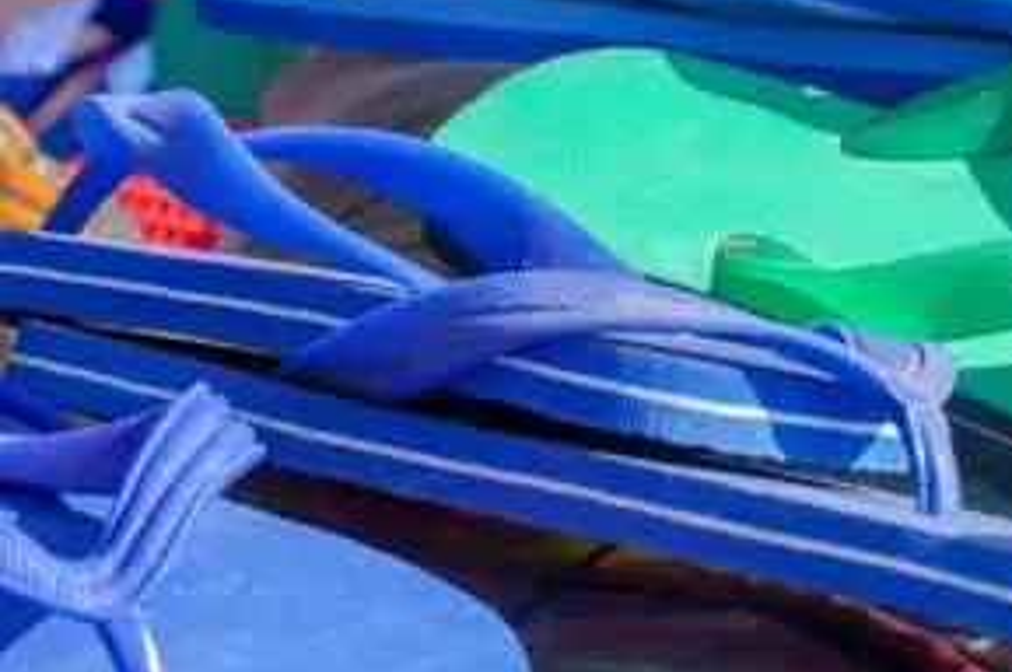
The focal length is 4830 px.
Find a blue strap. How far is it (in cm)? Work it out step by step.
Location: (488, 232)
Edge pixels: (82, 134), (943, 428)
Apparent span = sqrt((943 - 82)**2 + (428 - 134)**2) = 910 px
True span ~ 14.5 cm
Depth = focal length * true span / apparent span = 4830 * 14.5 / 910 = 77.0 cm
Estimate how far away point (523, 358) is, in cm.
72.1
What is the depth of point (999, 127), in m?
0.85
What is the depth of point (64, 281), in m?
0.76
